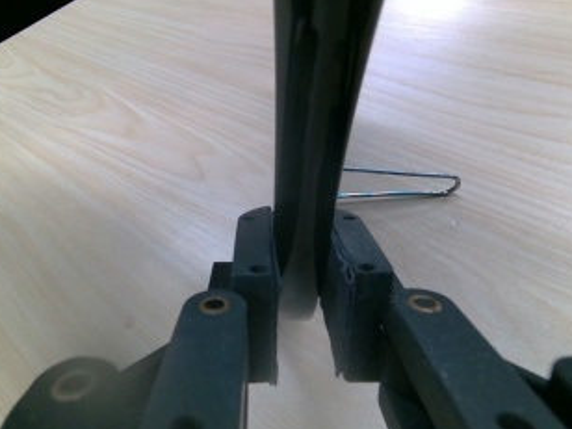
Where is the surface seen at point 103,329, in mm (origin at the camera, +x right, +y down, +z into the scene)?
(-87, 55, 187)

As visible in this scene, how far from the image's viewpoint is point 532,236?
0.612ft

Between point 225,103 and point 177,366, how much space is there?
0.830 ft

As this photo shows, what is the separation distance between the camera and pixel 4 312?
7.92 inches

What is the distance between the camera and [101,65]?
0.353m

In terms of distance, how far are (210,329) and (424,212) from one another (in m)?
0.161

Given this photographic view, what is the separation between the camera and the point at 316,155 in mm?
73

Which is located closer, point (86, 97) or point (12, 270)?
point (12, 270)

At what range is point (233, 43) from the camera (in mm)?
337

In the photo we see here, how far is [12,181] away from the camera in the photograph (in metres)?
0.270

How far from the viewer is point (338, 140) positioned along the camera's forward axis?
72mm

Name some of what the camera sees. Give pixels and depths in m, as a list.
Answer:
- tray [324, 106]: 0.067 m

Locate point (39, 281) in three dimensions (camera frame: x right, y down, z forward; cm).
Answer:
(-13.4, 3.6, 21.1)

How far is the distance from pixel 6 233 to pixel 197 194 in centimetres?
12.4

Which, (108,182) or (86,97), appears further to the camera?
(86,97)

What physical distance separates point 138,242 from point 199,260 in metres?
0.040

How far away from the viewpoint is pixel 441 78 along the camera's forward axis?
0.267 metres

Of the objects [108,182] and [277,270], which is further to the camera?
[108,182]
